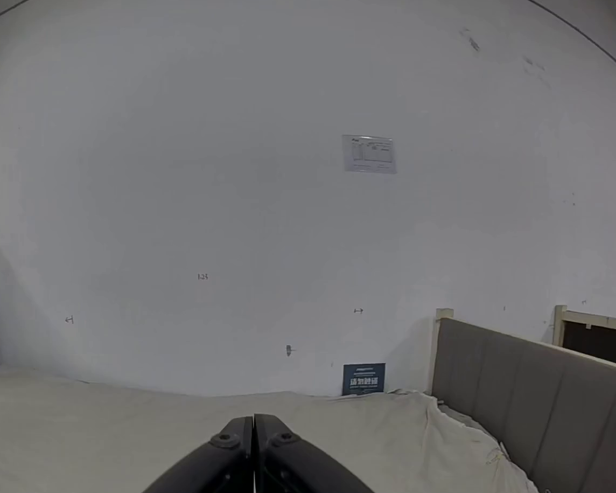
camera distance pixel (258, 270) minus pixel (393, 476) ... 23.5 inches
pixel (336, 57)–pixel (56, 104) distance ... 55.9 inches
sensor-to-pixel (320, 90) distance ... 49.3 inches
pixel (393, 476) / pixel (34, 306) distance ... 61.9 inches
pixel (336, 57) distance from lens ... 50.4 inches
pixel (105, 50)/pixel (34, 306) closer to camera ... pixel (34, 306)
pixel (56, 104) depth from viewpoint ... 44.0 inches
